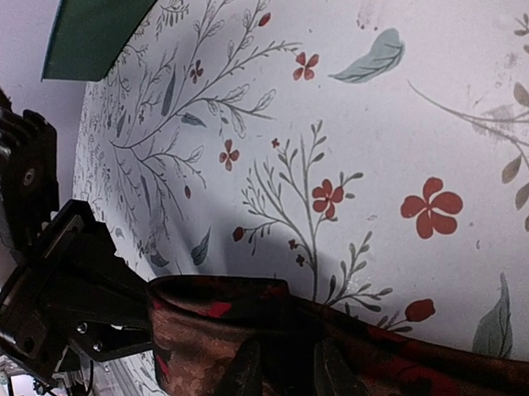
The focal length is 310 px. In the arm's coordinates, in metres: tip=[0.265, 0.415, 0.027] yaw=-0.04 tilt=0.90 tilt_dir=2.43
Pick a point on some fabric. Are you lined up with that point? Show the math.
Fabric: at (203, 316)
Going straight down, the gripper lands at: (287, 351)
Offset right in the picture: about -0.020 m
Offset up in the picture: about 0.011 m
Picture right, in the arm's axes = (cos(yaw), sin(yaw)) = (cos(-0.04), sin(-0.04)) = (0.999, -0.040)
Picture up, in the arm's axes = (-sin(yaw), cos(yaw)) = (0.040, 0.999)
Move = offset right * picture right + offset up * picture up = -0.020 * (0.999, -0.040) + 0.011 * (0.040, 0.999) = (-0.020, 0.012) m
New position = tip + move = (0.265, 0.415) + (-0.020, 0.012) = (0.245, 0.427) m
Distance to move = sqrt((-0.020)^2 + 0.012^2) = 0.023 m
Lined up (within 0.02 m)? 0.023 >= 0.02, so no
